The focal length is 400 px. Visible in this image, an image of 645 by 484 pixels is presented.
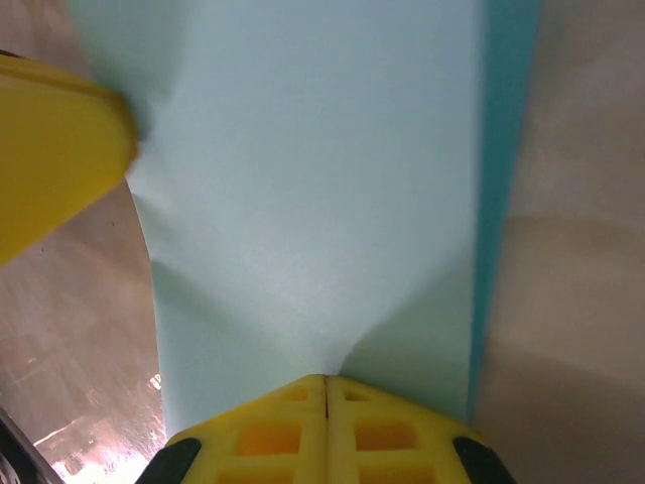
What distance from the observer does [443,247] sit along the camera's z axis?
6.9 cm

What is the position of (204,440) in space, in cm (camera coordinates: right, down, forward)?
(-1.9, 3.1, 6.4)

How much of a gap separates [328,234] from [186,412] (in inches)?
3.75

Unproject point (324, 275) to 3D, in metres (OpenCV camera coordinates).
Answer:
(0.000, 0.006, 0.086)

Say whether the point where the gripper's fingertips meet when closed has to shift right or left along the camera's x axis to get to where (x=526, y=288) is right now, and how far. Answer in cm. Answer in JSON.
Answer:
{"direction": "right", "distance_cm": 3.2}

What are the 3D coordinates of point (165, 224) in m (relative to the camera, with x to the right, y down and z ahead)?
(-0.046, -0.006, 0.115)

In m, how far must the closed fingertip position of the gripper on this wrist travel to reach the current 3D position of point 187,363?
0.06

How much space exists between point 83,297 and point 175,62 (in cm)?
11.5

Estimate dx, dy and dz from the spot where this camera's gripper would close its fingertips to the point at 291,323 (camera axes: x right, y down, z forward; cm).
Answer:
(-0.8, -1.7, 0.2)

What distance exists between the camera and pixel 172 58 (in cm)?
9.5

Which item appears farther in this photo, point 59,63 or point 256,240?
point 59,63

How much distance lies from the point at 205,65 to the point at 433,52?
54mm

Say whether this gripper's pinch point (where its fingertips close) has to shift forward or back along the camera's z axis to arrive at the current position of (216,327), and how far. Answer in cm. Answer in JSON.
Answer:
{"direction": "forward", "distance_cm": 2.1}

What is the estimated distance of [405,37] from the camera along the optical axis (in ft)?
0.21

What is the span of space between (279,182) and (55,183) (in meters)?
0.04

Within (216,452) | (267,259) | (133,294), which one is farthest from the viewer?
(133,294)

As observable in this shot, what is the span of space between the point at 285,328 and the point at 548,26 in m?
0.08

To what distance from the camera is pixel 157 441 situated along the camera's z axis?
0.16 metres

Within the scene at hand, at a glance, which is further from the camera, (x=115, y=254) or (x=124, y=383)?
(x=124, y=383)

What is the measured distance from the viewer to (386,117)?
6.9 centimetres

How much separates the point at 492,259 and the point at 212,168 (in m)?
0.07

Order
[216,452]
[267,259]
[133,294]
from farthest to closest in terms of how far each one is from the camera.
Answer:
[133,294] → [267,259] → [216,452]

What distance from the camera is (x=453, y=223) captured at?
6.7cm

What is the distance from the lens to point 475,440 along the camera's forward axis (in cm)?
6.3

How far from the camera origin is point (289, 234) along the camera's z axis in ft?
0.29

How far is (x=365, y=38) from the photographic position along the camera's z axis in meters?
0.07

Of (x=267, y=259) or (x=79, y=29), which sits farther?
(x=79, y=29)
